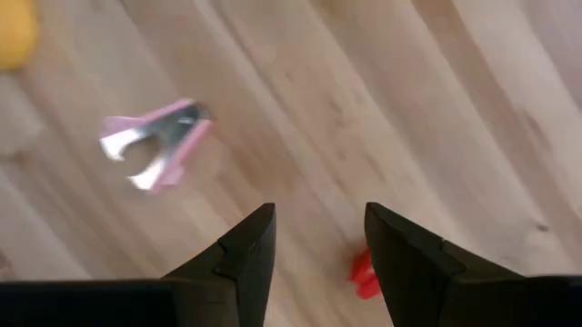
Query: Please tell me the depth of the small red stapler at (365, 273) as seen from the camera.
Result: About 17.6 cm
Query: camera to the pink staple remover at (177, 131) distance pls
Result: About 17.9 cm
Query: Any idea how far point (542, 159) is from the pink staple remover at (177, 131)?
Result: About 21.2 cm
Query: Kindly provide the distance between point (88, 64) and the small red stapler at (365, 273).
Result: About 21.0 cm
